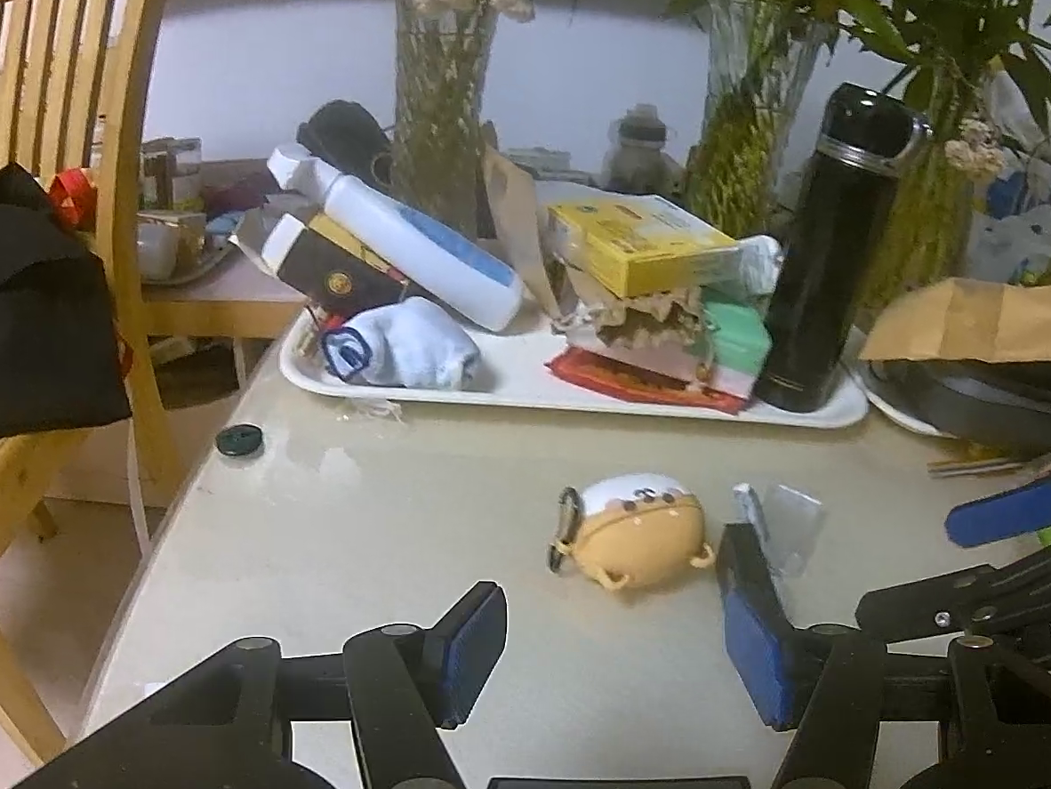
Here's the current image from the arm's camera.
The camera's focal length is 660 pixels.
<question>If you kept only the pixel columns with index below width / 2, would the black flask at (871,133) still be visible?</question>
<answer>no</answer>
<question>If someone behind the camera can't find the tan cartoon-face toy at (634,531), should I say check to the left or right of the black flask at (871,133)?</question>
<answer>left</answer>
